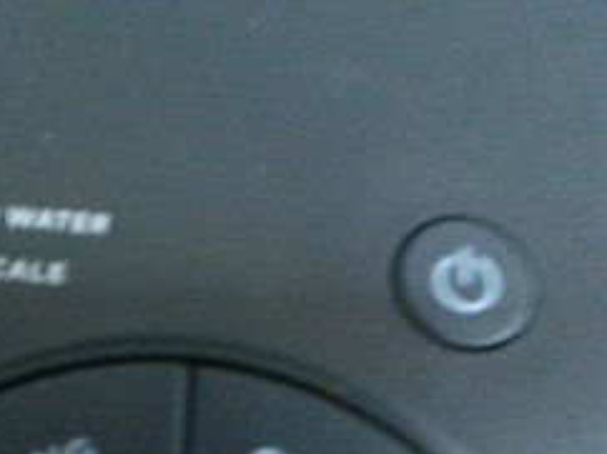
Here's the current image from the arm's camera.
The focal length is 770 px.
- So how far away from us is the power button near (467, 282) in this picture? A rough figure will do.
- 7 cm
